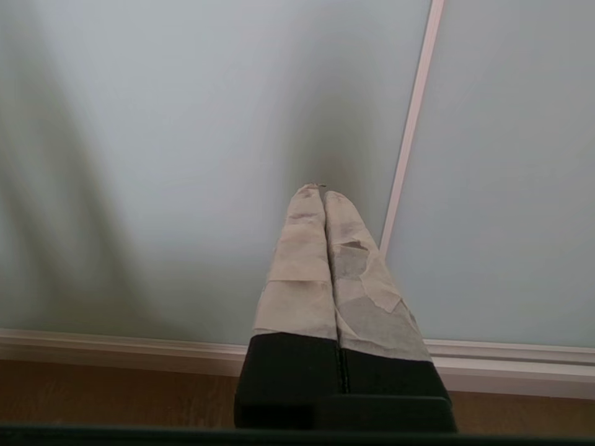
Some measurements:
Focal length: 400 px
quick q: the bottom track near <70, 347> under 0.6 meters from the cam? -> no
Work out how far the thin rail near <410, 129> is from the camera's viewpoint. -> 0.469 meters
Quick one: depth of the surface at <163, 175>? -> 0.521 meters
